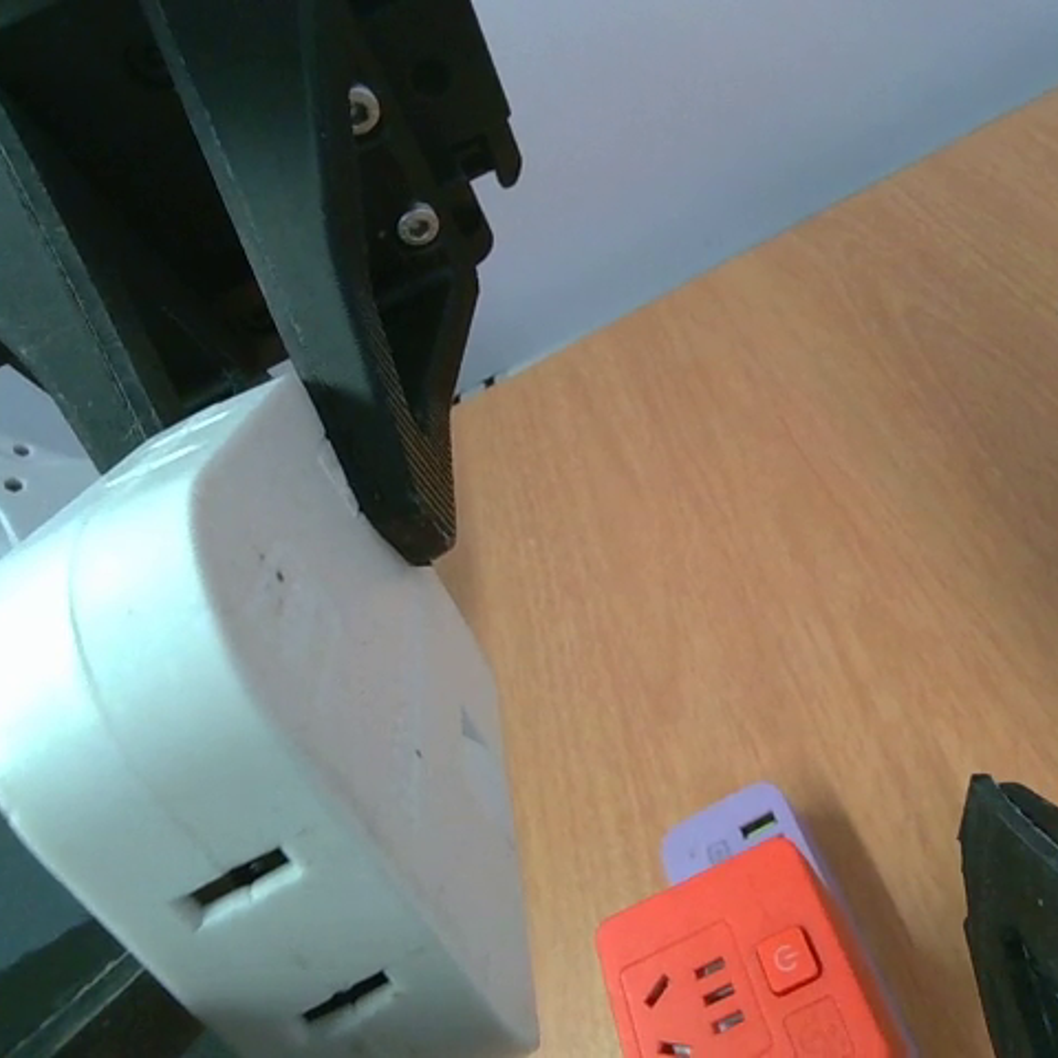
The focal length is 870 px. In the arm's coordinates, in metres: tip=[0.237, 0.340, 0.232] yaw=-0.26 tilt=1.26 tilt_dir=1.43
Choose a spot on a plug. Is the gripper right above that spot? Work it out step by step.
Plug: pixel (739, 964)
Spot straight below the gripper: below the image
Error right in the image ≈ -0.029 m
Error up in the image ≈ 0.030 m
Image right, in the arm's axes = (cos(yaw), sin(yaw)) = (cos(-0.26), sin(-0.26)) = (0.966, -0.257)
Image up, in the arm's axes = (-sin(yaw), cos(yaw)) = (0.257, 0.966)
Move = error right * image right + error up * image up = -0.029 * (0.966, -0.257) + 0.030 * (0.257, 0.966) = (-0.020, 0.036) m
Target = tip + move = (0.237, 0.340) + (-0.020, 0.036) = (0.217, 0.376) m
Length of the move = sqrt((-0.020)^2 + 0.036^2) = 0.041 m
Lined up (within 0.02 m)? 0.041 >= 0.02, so no
